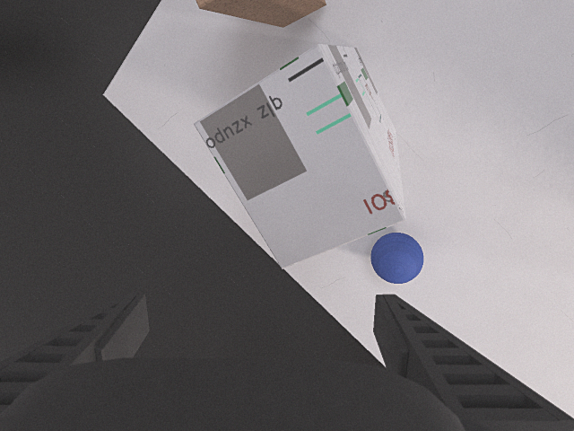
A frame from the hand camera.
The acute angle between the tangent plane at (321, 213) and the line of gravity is 90°.
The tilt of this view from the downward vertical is 27°.
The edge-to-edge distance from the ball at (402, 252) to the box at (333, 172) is 8 centimetres.
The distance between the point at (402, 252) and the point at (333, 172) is 19 centimetres.
